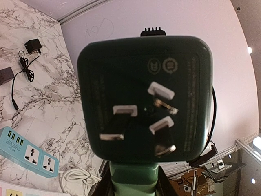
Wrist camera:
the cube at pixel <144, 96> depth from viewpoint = 2.1 inches
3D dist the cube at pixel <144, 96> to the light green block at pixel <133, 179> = 1.9 inches
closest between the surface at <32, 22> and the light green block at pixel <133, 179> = The light green block at pixel <133, 179>
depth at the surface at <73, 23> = 23.5 inches
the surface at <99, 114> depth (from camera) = 2.3 inches
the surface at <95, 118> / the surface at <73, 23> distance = 29.1 inches
